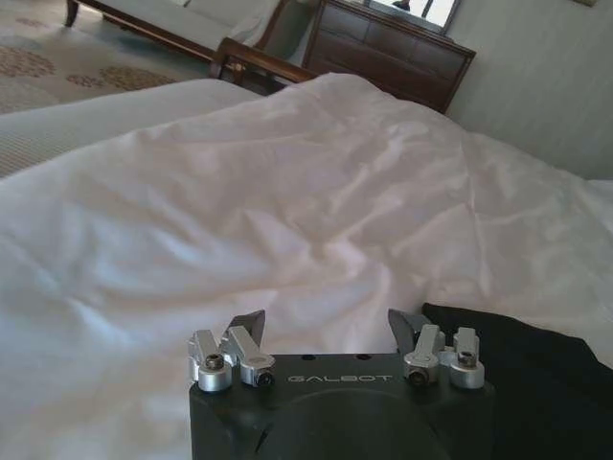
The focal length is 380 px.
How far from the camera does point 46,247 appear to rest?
0.835 ft

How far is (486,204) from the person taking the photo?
68.8 cm

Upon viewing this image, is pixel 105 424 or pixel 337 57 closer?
pixel 105 424

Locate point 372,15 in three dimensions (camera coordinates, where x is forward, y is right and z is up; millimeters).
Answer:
(2585, 444, 1509)

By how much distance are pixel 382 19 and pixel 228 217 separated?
270.0 centimetres

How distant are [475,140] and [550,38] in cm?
226.9

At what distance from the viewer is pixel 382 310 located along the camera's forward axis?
323 mm

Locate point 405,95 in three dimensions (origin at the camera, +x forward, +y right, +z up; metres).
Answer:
(2.737, 0.712, 1.014)

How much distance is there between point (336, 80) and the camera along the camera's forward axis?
1.207 metres

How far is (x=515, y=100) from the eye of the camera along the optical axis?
296.9cm

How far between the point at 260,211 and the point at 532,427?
1.029 ft

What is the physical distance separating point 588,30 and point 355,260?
131.68 inches

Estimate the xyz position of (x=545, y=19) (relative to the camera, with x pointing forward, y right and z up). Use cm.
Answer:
(270.3, 171.5, 155.2)

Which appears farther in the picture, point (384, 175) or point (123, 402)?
point (384, 175)

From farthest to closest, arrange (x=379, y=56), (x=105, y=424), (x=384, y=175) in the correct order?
(x=379, y=56) > (x=384, y=175) > (x=105, y=424)

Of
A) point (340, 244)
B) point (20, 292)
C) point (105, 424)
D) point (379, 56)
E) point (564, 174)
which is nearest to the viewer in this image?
point (105, 424)

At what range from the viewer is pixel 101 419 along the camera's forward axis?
8.11 inches

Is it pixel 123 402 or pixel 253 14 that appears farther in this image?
pixel 253 14

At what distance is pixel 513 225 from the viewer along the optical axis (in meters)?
0.652

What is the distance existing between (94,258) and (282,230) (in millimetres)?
186

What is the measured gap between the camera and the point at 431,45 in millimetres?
2561

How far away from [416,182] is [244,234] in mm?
394

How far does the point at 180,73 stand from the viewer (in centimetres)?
288.3
